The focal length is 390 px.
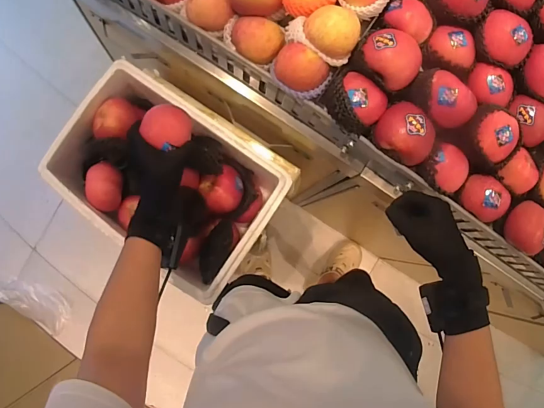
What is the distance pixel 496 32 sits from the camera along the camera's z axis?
503 mm

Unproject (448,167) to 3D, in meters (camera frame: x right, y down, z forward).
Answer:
(0.287, -0.054, 0.589)

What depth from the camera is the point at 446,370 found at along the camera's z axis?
1.405ft

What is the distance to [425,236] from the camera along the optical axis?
0.483 meters

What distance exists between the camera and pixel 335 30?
0.514 m

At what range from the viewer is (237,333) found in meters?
0.493

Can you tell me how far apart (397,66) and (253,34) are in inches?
8.98

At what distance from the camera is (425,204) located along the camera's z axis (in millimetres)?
489

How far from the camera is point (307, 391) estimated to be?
0.313 m

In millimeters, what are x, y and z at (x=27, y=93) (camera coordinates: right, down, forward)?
(-1267, -518, 1654)

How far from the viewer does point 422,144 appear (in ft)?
1.884

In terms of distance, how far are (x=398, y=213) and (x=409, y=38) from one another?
0.900 ft

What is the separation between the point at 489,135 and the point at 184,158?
19.33 inches

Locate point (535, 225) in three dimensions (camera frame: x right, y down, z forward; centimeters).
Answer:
(45.1, 5.2, 56.3)

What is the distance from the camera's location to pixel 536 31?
1.671ft
